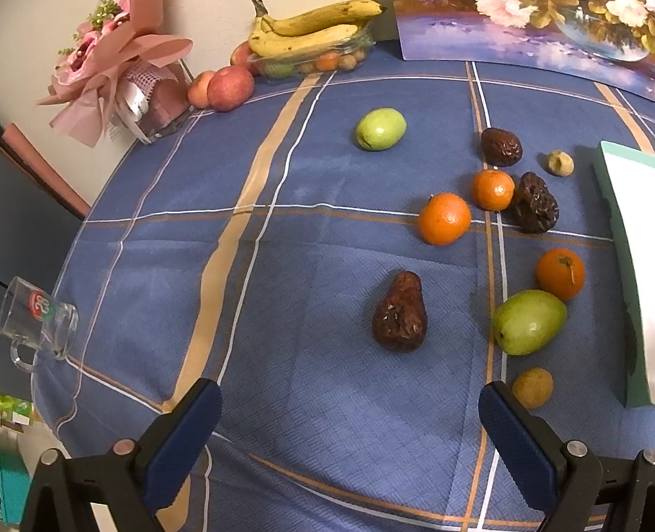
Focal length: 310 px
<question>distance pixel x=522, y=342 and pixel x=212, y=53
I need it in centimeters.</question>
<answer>Estimated: 68.1cm.</answer>
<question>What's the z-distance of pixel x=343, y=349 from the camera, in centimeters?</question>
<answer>Pixel x=343, y=349 sits about 20.2cm away.</answer>
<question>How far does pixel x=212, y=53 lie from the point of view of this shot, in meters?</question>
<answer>0.488m from the camera.</answer>
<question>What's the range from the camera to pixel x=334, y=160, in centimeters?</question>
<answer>29.2cm or so.</answer>
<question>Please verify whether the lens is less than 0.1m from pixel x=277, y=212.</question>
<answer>Nope</answer>
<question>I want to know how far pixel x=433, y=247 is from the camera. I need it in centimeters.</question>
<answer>It's 21.8cm away.</answer>
